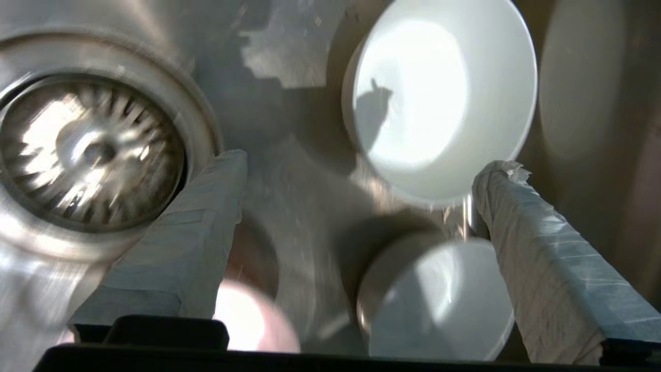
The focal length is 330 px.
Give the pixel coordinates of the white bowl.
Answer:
(444,98)

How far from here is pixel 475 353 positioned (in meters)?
0.26

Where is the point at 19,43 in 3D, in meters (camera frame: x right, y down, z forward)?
(-0.148, -0.068, 0.156)

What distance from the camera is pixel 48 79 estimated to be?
6.32 inches

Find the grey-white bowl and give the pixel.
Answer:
[439, 299]

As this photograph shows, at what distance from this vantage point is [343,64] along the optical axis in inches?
8.39

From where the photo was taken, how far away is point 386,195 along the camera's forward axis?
0.24m

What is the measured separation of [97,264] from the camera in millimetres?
188

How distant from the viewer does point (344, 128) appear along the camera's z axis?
22.3cm

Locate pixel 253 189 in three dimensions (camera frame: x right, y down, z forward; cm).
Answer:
(-5.1, 0.2, 21.5)

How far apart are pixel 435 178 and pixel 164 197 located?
17.4 centimetres

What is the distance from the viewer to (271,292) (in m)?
0.23

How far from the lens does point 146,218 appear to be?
194 mm
